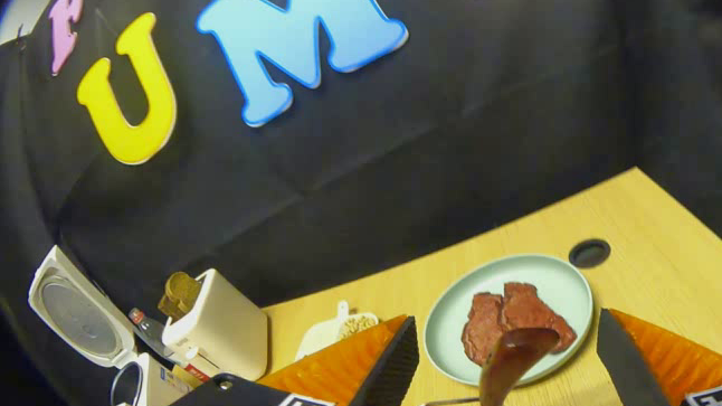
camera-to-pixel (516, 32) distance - 476 millimetres
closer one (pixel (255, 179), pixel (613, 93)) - pixel (613, 93)
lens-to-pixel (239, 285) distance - 839 millimetres
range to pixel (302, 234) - 746 millimetres
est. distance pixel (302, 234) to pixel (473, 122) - 423 millimetres
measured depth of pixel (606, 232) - 387 millimetres
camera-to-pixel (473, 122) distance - 567 millimetres
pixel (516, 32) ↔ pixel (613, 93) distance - 204 millimetres
